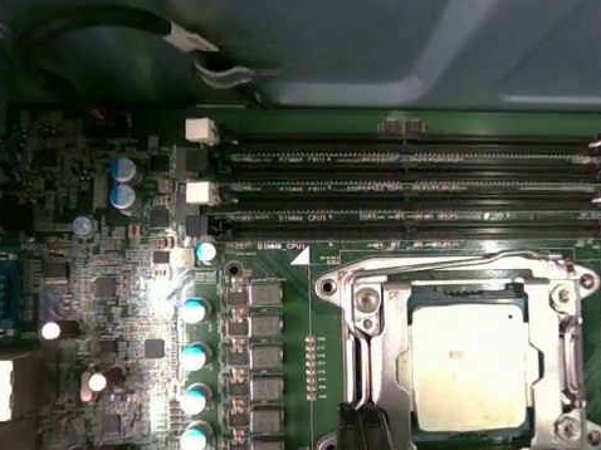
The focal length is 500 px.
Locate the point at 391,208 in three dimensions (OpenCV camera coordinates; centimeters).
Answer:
(3.3, -0.6, 17.7)

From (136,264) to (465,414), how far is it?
124mm

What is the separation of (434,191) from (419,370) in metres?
0.063

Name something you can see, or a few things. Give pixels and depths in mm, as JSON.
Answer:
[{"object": "cpu", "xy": [469, 370], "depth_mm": 163}, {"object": "metal-framed socket", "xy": [572, 363], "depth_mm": 165}]

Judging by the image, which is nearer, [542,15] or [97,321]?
[542,15]

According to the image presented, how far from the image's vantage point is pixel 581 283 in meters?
0.176

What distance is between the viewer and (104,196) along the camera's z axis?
6.99 inches

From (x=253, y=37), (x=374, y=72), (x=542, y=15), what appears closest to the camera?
(x=542, y=15)

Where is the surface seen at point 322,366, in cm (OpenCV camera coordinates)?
(0.8, 4.9, 17.0)

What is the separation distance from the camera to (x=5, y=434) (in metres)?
0.149

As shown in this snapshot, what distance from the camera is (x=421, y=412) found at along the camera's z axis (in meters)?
0.162

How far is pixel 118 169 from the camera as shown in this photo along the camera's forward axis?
17.0cm

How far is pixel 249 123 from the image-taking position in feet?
0.595

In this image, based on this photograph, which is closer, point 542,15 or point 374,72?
point 542,15

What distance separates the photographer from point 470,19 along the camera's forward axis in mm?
128

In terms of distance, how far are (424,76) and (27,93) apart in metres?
0.129

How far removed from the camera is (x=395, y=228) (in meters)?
0.176

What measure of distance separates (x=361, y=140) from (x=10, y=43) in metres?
0.107
